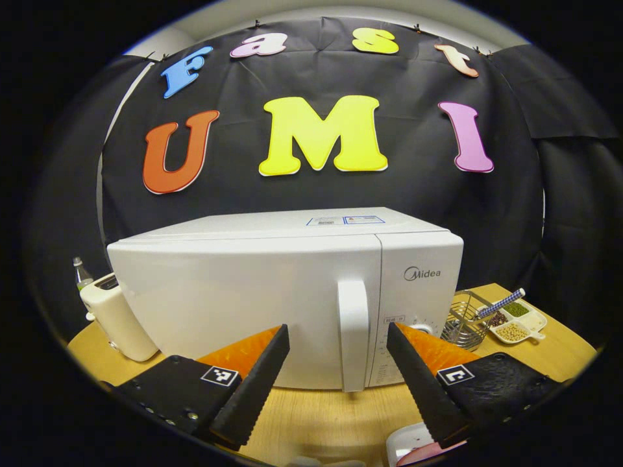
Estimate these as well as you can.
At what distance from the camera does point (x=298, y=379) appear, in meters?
0.182 m
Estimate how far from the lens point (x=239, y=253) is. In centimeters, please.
14.5 cm
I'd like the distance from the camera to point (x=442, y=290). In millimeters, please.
139 mm
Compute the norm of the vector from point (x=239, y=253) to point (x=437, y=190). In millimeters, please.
554 mm
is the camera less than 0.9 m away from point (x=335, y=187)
Yes
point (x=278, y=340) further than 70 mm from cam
Yes
